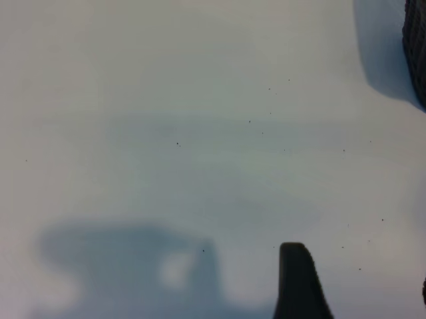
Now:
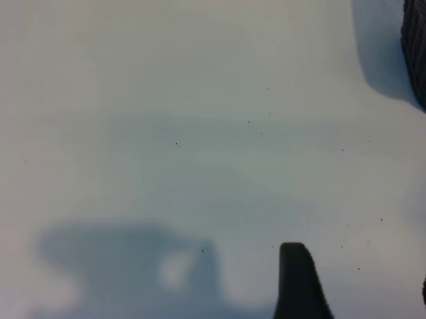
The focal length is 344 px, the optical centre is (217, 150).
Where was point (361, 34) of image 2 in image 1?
[362, 34]
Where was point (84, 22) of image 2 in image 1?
[85, 21]
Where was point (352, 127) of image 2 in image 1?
[353, 127]
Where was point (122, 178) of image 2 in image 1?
[123, 178]
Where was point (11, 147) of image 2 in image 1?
[12, 147]
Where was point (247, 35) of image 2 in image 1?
[248, 34]
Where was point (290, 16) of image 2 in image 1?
[291, 16]
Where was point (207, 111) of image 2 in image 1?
[207, 111]
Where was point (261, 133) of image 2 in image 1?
[262, 133]
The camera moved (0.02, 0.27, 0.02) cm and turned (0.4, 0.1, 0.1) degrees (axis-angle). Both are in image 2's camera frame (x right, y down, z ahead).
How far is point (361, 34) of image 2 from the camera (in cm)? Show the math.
Match in image 1: (362, 34)
Lens distortion: small
With the camera's turn undone = (362, 34) rotated by (-0.4, -0.1, -0.1) degrees = (361, 37)
Shift in y = 37 - 34 = 3 px, too small to triangulate
Depth by eye ≈ 45.0 cm
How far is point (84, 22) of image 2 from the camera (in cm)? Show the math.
Match in image 1: (85, 21)
Lens distortion: small
With the camera's turn undone = (85, 21) rotated by (-0.4, -0.1, -0.1) degrees = (84, 24)
Shift in y = 24 - 22 = 2 px, too small to triangulate
Depth by eye ≈ 43.2 cm
